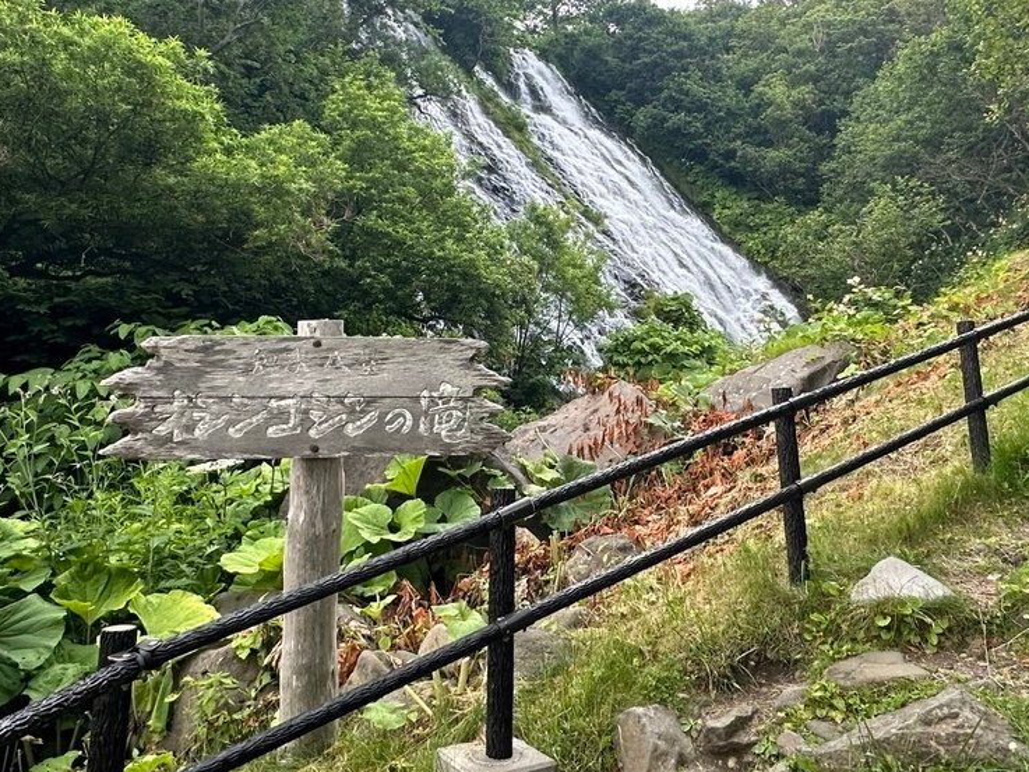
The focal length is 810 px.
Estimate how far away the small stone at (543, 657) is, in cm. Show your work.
Opposite edges: (514, 653), (572, 653)
Real size ≈ 22.4 cm
Apparent size = 572 − 514 = 58 px
Depth = focal length × real size ÷ apparent size = 810 × 22.4 ÷ 58 = 312.8 cm
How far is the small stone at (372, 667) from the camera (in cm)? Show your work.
Opposite edges: (343, 685), (393, 663)
Real size ≈ 23.2 cm
Apparent size = √((393 − 343)² + (685 − 663)²) = 55 px
Depth = focal length × real size ÷ apparent size = 810 × 23.2 ÷ 55 = 341.7 cm
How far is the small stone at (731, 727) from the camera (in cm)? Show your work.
Opposite edges: (697, 738), (754, 738)
Real size ≈ 17.9 cm
Apparent size = 754 − 697 = 57 px
Depth = focal length × real size ÷ apparent size = 810 × 17.9 ÷ 57 = 254.4 cm
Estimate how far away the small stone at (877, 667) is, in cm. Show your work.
Opposite edges: (826, 680), (921, 667)
Real size ≈ 32.4 cm
Apparent size = √((921 − 826)² + (680 − 667)²) = 96 px
Depth = focal length × real size ÷ apparent size = 810 × 32.4 ÷ 96 = 273.4 cm
